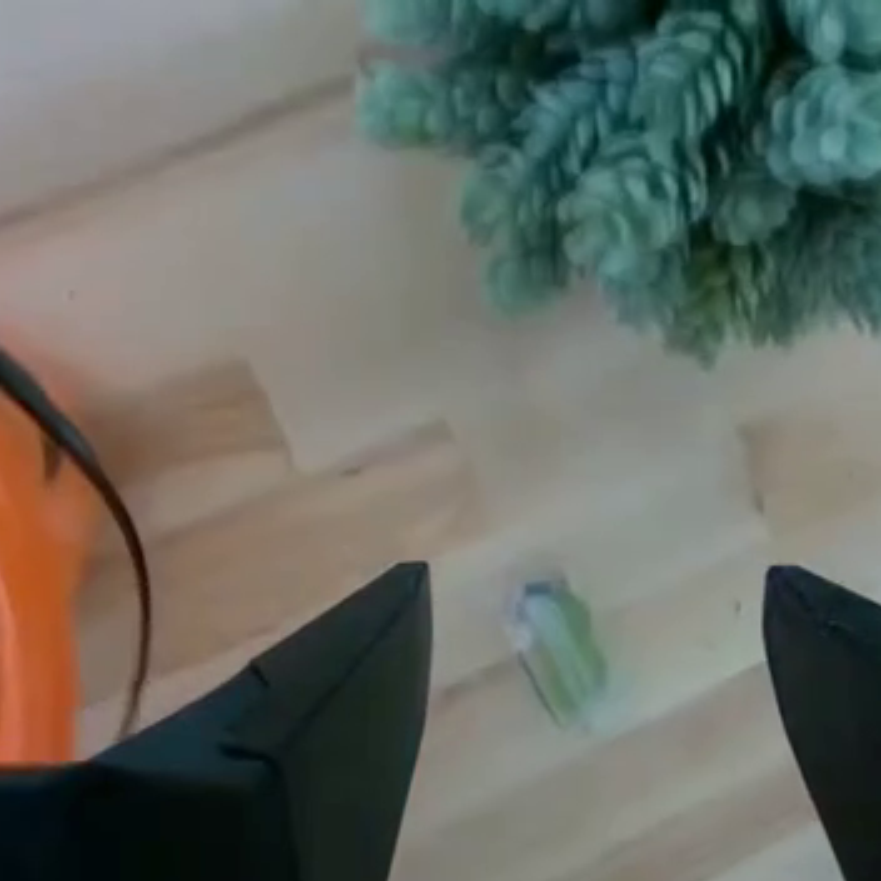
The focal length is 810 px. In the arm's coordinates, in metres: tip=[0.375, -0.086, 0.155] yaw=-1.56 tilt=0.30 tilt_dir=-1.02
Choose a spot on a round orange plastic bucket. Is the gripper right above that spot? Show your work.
Round orange plastic bucket: at (16, 499)
Going straight down, the gripper lands at: (434, 425)
Offset right in the image ~ -0.079 m
Offset up in the image ~ 0.012 m (as if seen from straight overhead; perspective puts the point's pixel below the landing spot)
Image right, in the arm's axes = (cos(yaw), sin(yaw)) = (cos(-1.56), sin(-1.56)) = (0.011, -1.000)
Image up, in the arm's axes = (-sin(yaw), cos(yaw)) = (1.000, 0.011)
Move = offset right * image right + offset up * image up = -0.079 * (0.011, -1.000) + 0.012 * (1.000, 0.011) = (0.011, 0.079) m
Goal = tip + move = (0.375, -0.086) + (0.011, 0.079) = (0.386, -0.007) m
Length of the move = sqrt(0.011**2 + 0.079**2) = 0.080 m
Lined up (within 0.02 m)? 0.080 >= 0.02, so no
